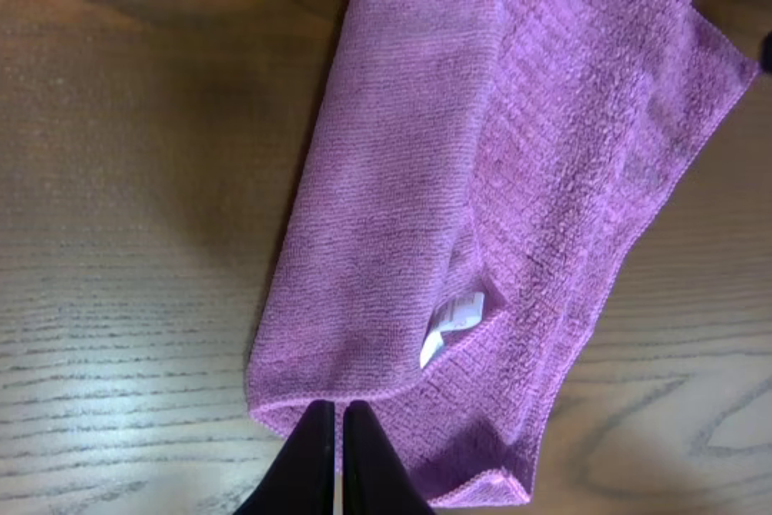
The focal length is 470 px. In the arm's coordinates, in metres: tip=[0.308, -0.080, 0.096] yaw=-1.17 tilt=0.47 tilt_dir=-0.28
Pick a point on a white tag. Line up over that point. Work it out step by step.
White tag: at (458, 315)
Spot straight below the gripper: (261, 315)
Offset right in the image ≈ 0.087 m
Offset up in the image ≈ -0.002 m
Image right, in the arm's axes = (cos(yaw), sin(yaw)) = (cos(-1.17), sin(-1.17)) = (0.390, -0.921)
Image up, in the arm's axes = (-sin(yaw), cos(yaw)) = (0.921, 0.390)
Move = offset right · image right + offset up · image up = 0.087 · (0.390, -0.921) + (-0.002) · (0.921, 0.390) = (0.032, -0.081) m
Goal = tip + move = (0.308, -0.080) + (0.032, -0.081) = (0.340, -0.161) m
Length of the move = √(0.032² + (-0.081)²) = 0.087 m
Lined up already (within 0.02 m)? 0.087 ≥ 0.02, so no
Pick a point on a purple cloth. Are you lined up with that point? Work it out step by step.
Purple cloth: at (522, 113)
Spot straight below the gripper: (261, 315)
Offset right in the image ≈ 0.122 m
Offset up in the image ≈ 0.090 m
Image right, in the arm's axes = (cos(yaw), sin(yaw)) = (cos(-1.17), sin(-1.17)) = (0.390, -0.921)
Image up, in the arm's axes = (-sin(yaw), cos(yaw)) = (0.921, 0.390)
Move = offset right · image right + offset up · image up = 0.122 · (0.390, -0.921) + 0.090 · (0.921, 0.390) = (0.130, -0.077) m
Goal = tip + move = (0.308, -0.080) + (0.130, -0.077) = (0.438, -0.157) m
Length of the move = √(0.130² + (-0.077)²) = 0.151 m
Lined up (within 0.02 m)? 0.151 ≥ 0.02, so no
